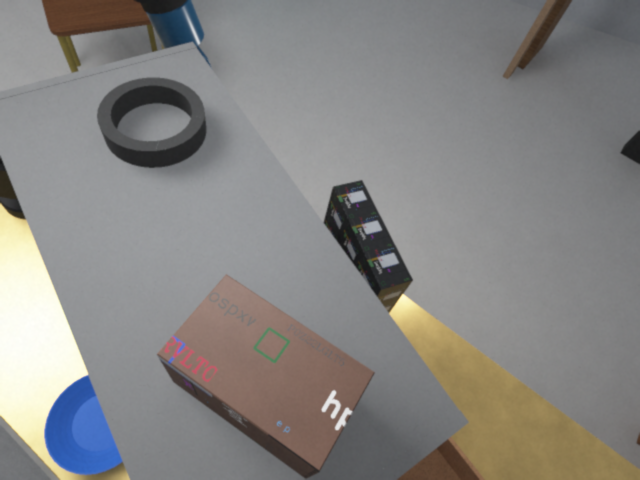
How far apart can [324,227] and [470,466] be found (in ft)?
1.829

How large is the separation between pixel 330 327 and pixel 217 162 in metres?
0.202

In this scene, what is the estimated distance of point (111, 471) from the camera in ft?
2.416

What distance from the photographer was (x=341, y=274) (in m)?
0.405

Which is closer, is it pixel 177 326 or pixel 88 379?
pixel 177 326

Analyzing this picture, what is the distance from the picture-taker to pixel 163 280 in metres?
0.379

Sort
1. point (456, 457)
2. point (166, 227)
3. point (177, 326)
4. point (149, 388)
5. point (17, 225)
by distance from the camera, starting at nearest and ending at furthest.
1. point (149, 388)
2. point (177, 326)
3. point (166, 227)
4. point (456, 457)
5. point (17, 225)

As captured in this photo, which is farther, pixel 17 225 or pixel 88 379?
pixel 17 225

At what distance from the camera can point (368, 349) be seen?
1.221ft

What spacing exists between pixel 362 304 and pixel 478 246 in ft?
5.756

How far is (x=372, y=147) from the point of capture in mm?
2233

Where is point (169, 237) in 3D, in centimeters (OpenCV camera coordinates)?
(-13.4, -0.2, 40.0)

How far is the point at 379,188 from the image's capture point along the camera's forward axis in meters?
2.105

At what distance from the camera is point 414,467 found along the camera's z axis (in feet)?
2.620

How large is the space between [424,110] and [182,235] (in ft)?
7.366

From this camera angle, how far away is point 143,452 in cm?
31.2

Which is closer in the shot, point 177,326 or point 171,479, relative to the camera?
point 171,479

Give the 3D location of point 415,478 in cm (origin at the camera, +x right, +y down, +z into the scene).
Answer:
(16.8, 42.0, 79.0)

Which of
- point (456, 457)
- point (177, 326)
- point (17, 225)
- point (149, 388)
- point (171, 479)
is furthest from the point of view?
point (17, 225)

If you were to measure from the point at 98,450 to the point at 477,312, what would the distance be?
149.5 cm

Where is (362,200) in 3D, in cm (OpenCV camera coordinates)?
(6.9, -6.4, 72.4)

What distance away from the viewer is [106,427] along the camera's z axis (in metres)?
0.764

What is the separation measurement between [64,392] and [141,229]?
0.532 m
